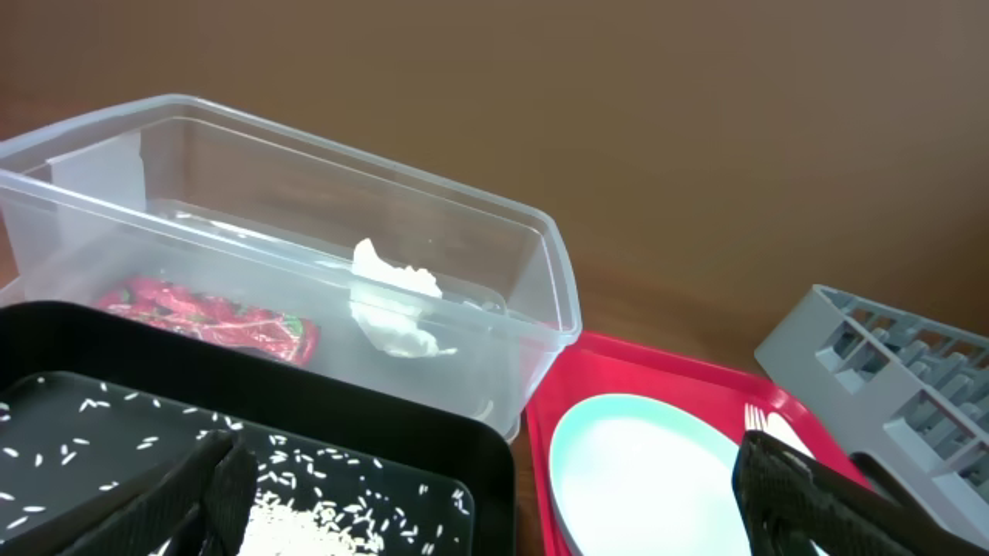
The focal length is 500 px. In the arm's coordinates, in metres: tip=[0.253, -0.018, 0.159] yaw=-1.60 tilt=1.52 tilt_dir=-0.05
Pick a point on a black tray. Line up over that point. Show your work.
Black tray: pixel (438, 450)
Where the gripper would land: below the image
Error right in the image ≈ 0.020 m
Error up in the image ≈ 0.136 m
Image right, in the arm's axes = (cos(yaw), sin(yaw)) = (cos(-1.60), sin(-1.60)) = (-0.029, -1.000)
Image up, in the arm's axes = (-sin(yaw), cos(yaw)) = (1.000, -0.029)
Move = error right × image right + error up × image up = 0.020 × (-0.029, -1.000) + 0.136 × (1.000, -0.029) = (0.135, -0.024) m
Target = tip + move = (0.253, -0.018) + (0.135, -0.024) = (0.388, -0.042) m
Distance to move = √(0.135² + (-0.024)²) = 0.137 m
Lined up already (within 0.02 m)? 0.137 ≥ 0.02, so no
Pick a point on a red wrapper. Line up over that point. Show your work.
Red wrapper: pixel (156, 301)
Where the gripper would land: below the image
Error right in the image ≈ -0.169 m
Error up in the image ≈ 0.194 m
Image right, in the arm's axes = (cos(yaw), sin(yaw)) = (cos(-1.60), sin(-1.60)) = (-0.029, -1.000)
Image up, in the arm's axes = (-sin(yaw), cos(yaw)) = (1.000, -0.029)
Move = error right × image right + error up × image up = -0.169 × (-0.029, -1.000) + 0.194 × (1.000, -0.029) = (0.199, 0.163) m
Target = tip + move = (0.253, -0.018) + (0.199, 0.163) = (0.452, 0.145) m
Distance to move = √(0.199² + 0.163²) = 0.257 m
Lined up already (within 0.02 m)? 0.257 ≥ 0.02, so no
